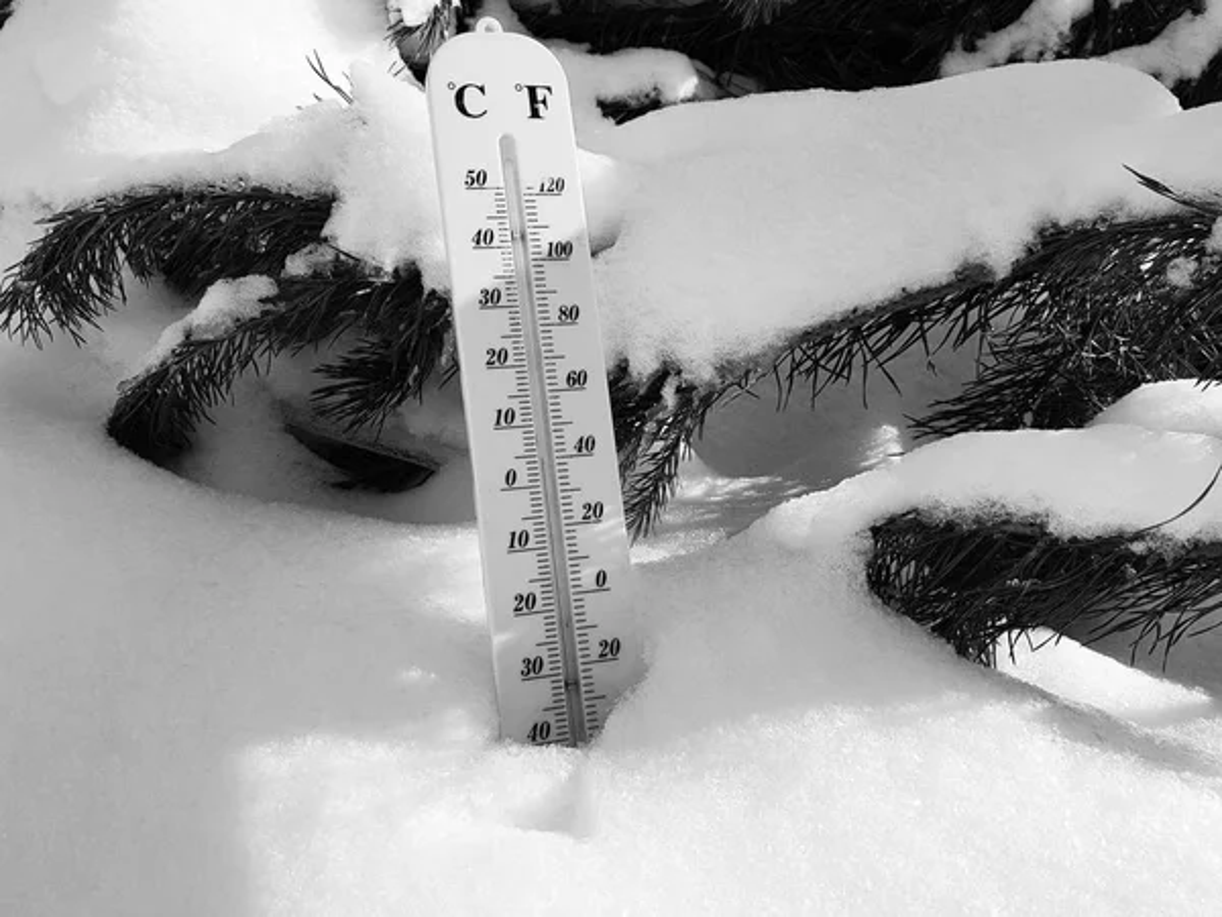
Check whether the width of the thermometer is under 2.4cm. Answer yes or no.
No
